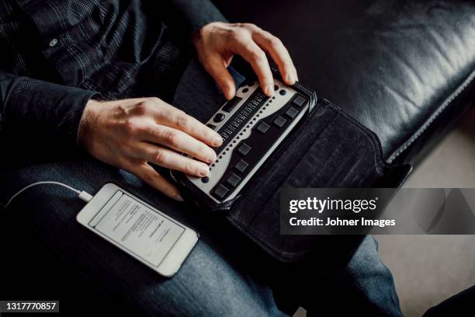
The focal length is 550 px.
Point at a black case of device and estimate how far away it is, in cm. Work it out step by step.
Pixel: (308, 168)
Opposite edges: (240, 231), (373, 133)
Size in pixels = sqrt((373 - 240)^2 + (231 - 133)^2) = 165 px
True size ≈ 18.2 cm
Depth = focal length * true size / size in pixels = 550 * 18.2 / 165 = 60.7 cm
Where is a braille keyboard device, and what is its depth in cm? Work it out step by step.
Pixel: (247, 138)
Opposite edges: (198, 197), (296, 84)
Size in pixels = sqrt((296 - 198)^2 + (197 - 84)^2) = 150 px
True size ≈ 16.8 cm
Depth = focal length * true size / size in pixels = 550 * 16.8 / 150 = 61.6 cm
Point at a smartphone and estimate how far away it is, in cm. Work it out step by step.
Pixel: (138, 228)
Opposite edges: (88, 202), (186, 256)
Size in pixels = sqrt((186 - 88)^2 + (256 - 202)^2) = 112 px
True size ≈ 12.1 cm
Depth = focal length * true size / size in pixels = 550 * 12.1 / 112 = 59.4 cm
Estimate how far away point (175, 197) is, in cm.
61.1
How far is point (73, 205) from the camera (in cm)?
59.8
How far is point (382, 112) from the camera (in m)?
0.70
